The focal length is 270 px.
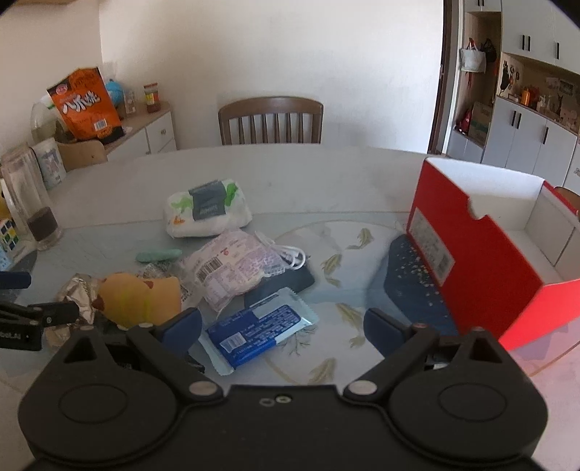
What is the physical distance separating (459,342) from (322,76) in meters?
1.211

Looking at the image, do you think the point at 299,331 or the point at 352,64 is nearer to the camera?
the point at 299,331

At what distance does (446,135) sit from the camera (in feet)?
8.045

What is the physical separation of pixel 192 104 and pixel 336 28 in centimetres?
72.2

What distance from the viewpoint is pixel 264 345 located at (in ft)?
0.676

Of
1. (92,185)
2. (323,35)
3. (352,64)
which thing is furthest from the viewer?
(352,64)

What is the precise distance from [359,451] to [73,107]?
86.8 centimetres

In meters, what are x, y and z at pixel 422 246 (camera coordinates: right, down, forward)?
(0.166, -0.002, 0.296)

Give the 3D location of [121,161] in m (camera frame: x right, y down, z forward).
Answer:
(-0.417, -0.223, 0.578)

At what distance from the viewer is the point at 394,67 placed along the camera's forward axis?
0.951 meters

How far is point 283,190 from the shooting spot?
42.2cm

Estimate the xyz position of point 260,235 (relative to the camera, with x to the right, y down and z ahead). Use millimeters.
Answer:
(-29, -16, 323)

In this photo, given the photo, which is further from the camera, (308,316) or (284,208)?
(284,208)

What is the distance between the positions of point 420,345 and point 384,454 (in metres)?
0.045

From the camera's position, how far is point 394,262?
0.966 ft

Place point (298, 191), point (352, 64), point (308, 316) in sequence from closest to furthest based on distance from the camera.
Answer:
point (308, 316) → point (298, 191) → point (352, 64)

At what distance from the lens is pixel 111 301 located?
6.84 inches

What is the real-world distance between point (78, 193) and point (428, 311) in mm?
662

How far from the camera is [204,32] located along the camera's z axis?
836mm

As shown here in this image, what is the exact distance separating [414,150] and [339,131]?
1.364ft

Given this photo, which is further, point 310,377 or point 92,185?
point 92,185

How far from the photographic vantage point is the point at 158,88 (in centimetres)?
97.4

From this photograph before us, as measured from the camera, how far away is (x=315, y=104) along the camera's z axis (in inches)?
40.23
